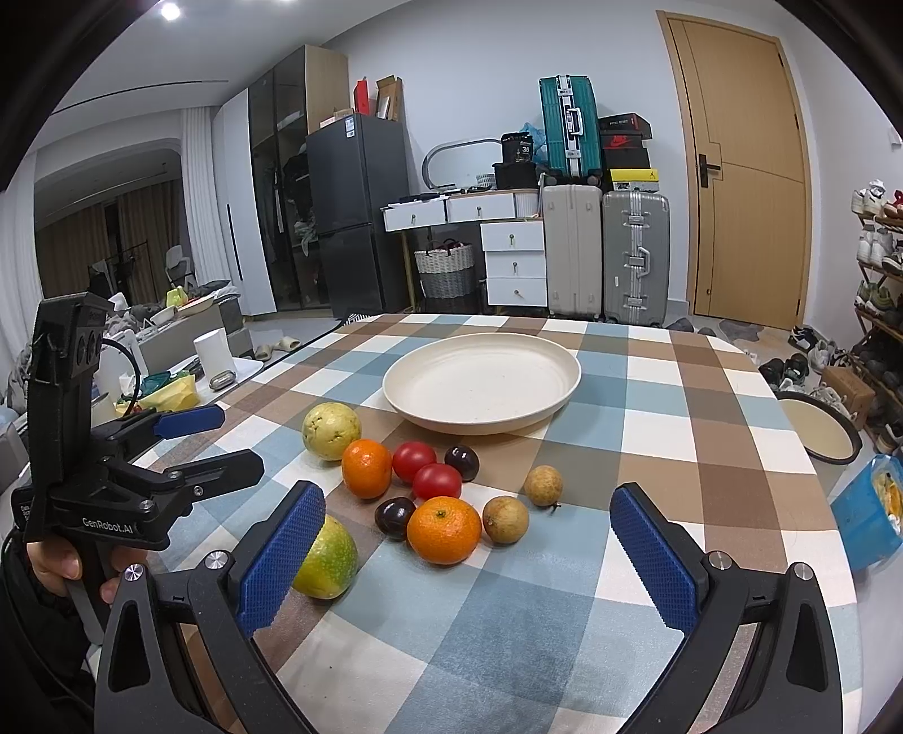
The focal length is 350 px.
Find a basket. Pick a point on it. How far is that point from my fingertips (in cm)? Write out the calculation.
Where the fingertips would meet: at (470, 486), depth ≈ 12.9 cm
Basket: at (446, 271), depth ≈ 191.1 cm
Ahead = object depth - fingertip depth = 191.1 - 12.9 = 178.2 cm
Right of the fingertips ≈ -12.0 cm
Down from the fingertips ≈ -72.5 cm
Straight-line distance = sqrt(ahead^2 + right^2 + down^2) = sqrt(178.2^2 + (-12.0)^2 + (-72.5)^2) = 192.8 cm
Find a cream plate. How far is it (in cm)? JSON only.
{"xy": [472, 383], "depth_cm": 37.0}
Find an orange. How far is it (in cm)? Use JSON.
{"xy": [443, 528], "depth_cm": 17.2}
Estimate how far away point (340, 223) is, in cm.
205.1
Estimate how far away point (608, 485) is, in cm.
22.4
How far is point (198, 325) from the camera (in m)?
1.062
